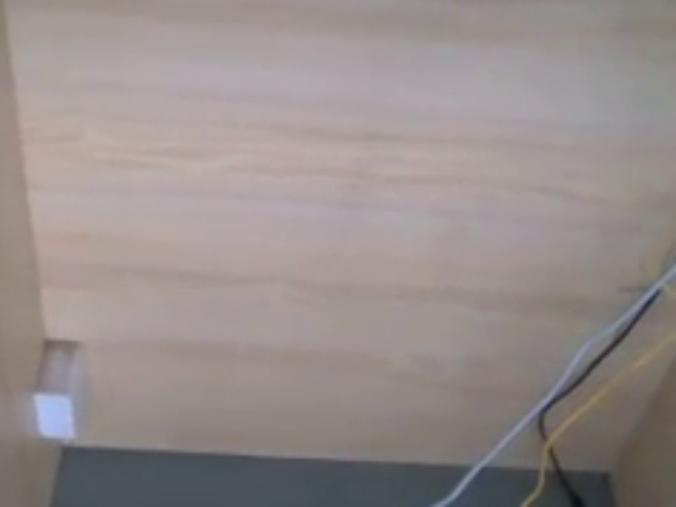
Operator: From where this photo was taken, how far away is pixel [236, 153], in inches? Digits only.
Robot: 36.8
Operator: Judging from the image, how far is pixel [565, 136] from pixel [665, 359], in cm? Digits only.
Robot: 35.8
